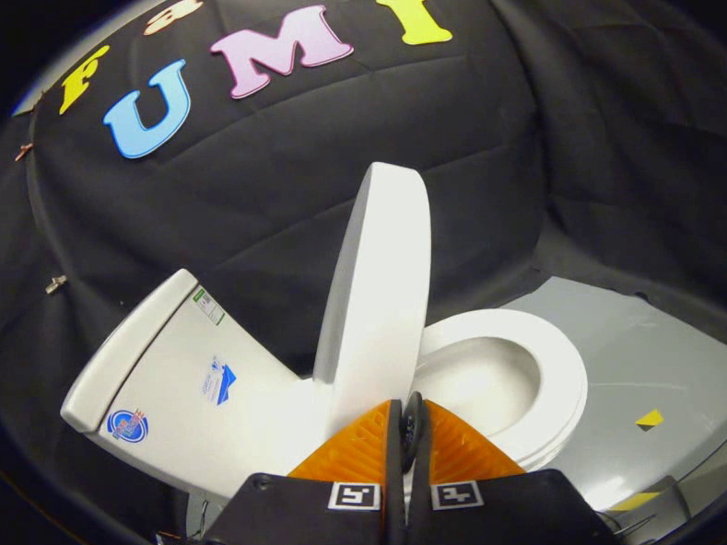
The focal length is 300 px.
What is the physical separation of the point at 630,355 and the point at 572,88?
0.890m

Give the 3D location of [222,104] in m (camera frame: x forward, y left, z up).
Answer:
(0.615, 0.394, 0.508)

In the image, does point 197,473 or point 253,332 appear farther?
point 253,332

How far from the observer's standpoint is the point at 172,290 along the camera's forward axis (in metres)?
0.379

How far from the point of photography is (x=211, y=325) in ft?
1.362

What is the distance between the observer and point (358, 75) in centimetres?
63.4

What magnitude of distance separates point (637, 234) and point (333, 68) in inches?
42.08

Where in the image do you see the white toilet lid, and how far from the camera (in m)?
(373,290), 0.138 m

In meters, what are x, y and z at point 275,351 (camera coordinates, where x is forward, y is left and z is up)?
(0.975, 0.310, -0.303)

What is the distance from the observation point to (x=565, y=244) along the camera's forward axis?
956mm

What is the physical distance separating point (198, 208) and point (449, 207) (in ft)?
2.333

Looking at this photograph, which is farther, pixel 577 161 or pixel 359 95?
pixel 577 161

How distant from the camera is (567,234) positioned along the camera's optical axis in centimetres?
92.7

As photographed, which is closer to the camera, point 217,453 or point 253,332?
point 217,453

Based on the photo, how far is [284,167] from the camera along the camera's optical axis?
0.718 metres

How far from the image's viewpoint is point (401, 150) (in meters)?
0.743

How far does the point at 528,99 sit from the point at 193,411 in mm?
1179

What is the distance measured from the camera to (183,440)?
9.23 inches
